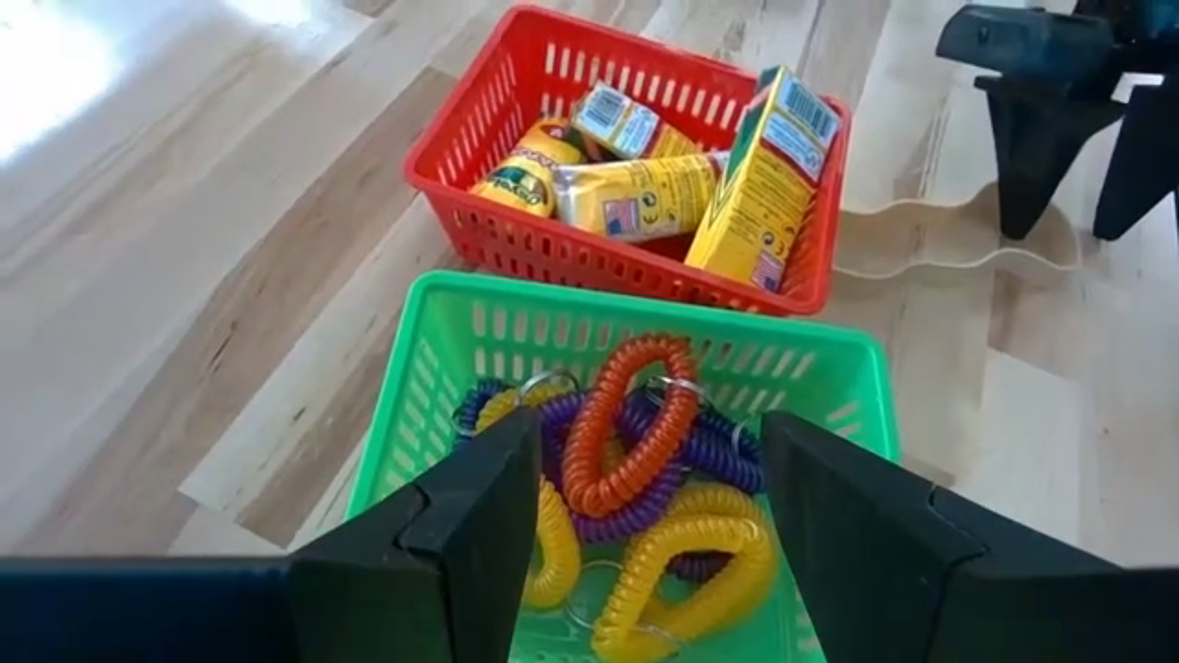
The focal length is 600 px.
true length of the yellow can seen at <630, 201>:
6.1 centimetres.
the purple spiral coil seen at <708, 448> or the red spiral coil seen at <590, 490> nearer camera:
The red spiral coil.
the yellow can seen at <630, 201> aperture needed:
3.0 centimetres.
